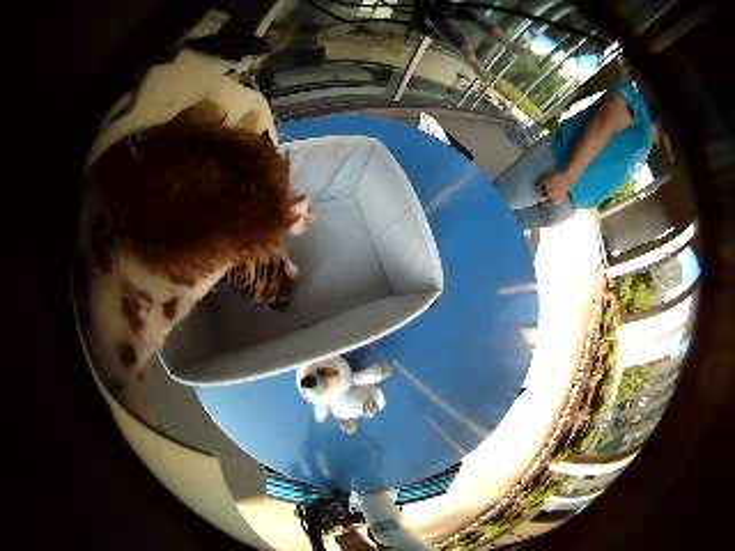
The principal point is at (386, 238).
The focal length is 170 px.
1. Please tell me whether pixel [501, 210] or pixel [366, 361] is farther from the camera. Answer in a sentence.
Pixel [501, 210] is further away.
2. Determine whether pixel [492, 125] is positioned farther from the camera than pixel [350, 187]. Answer yes or no.
yes
3. Which one is closer to the lens, pixel [529, 182] or pixel [283, 398], in this image? Answer in a sentence.
Pixel [283, 398] is closest.
4. Using depth, how far is pixel [366, 361] from pixel [311, 191] in mm? Answer in a sentence.
It comes to 316 mm.
5. Using depth, how far is pixel [501, 210] from pixel [350, 187] in mm? Answer in a sentence.
I get 541 mm.
6. So how far away from us is pixel [311, 191] in this picture in mm? Tell me briefly.
274 mm from the camera.
7. How far is pixel [492, 125] to pixel [529, 182] in mm? Tell me briefly.
Roughly 3370 mm in a straight line.
